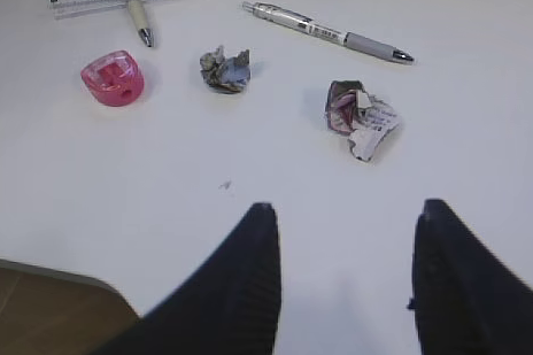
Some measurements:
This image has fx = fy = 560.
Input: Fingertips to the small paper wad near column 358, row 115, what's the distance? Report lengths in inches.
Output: 10.5 inches from the fingertips.
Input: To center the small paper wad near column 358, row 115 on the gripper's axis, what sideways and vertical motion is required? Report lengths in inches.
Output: Shift 0.6 inches right and 3.9 inches down.
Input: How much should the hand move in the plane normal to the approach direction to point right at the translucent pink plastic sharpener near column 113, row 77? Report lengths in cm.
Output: You'd move 16.1 centimetres left and 8.2 centimetres down.
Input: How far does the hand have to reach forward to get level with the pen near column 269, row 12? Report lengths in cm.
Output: About 35.0 centimetres, forward only.
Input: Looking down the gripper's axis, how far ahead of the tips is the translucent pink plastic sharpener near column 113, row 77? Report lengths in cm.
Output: Roughly 28.3 centimetres.
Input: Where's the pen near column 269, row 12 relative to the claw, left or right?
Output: Pretty sure it's left.
